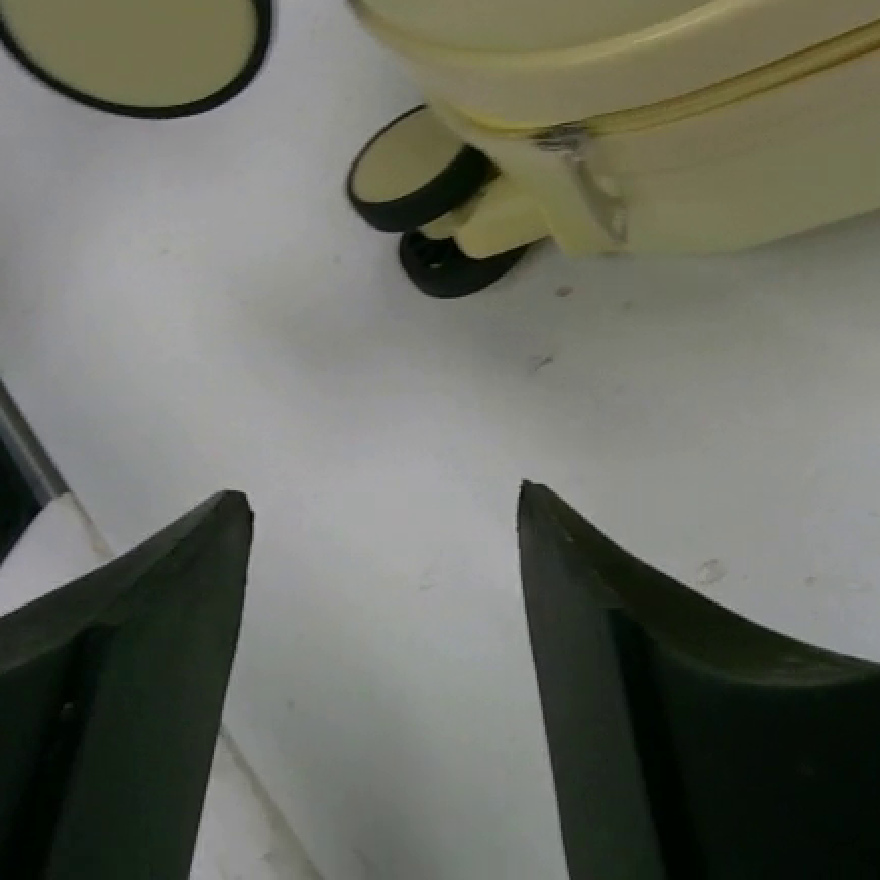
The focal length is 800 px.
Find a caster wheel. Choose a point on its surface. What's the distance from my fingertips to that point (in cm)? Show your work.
Where the fingertips would meet: at (383, 504), depth ≈ 14.9 cm
Caster wheel: at (436, 265), depth ≈ 30.2 cm
Ahead = object depth - fingertip depth = 30.2 - 14.9 = 15.3 cm
Right of the fingertips ≈ 1.5 cm
Down from the fingertips ≈ -7.0 cm
Distance = √(ahead² + right² + down²) = √(15.3² + 1.5² + (-7.0)²) = 16.9 cm
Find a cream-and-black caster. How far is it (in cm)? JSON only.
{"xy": [414, 172], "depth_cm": 26.1}
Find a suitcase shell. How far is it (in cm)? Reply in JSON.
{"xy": [679, 81], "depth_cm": 15.2}
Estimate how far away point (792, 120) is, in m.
0.17
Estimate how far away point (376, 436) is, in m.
0.31
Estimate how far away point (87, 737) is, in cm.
7.6
